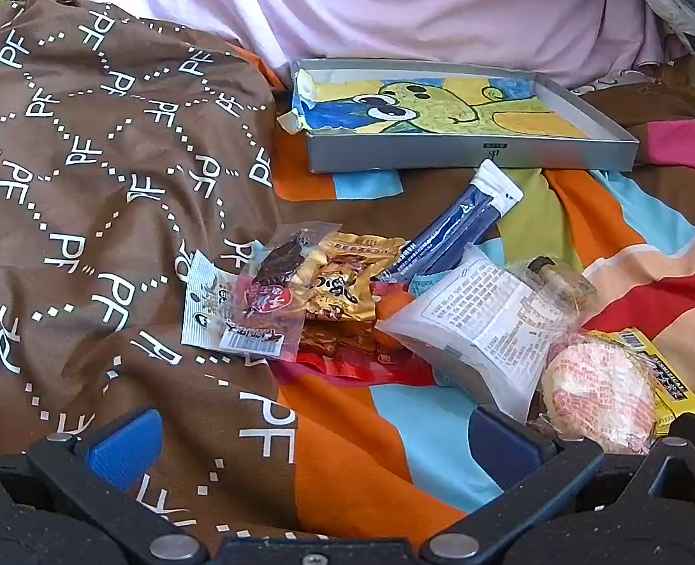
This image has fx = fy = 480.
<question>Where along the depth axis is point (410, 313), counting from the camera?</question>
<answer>25.4 centimetres</answer>
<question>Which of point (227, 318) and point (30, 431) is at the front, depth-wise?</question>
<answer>Point (30, 431)</answer>
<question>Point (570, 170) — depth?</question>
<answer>42.8 centimetres</answer>
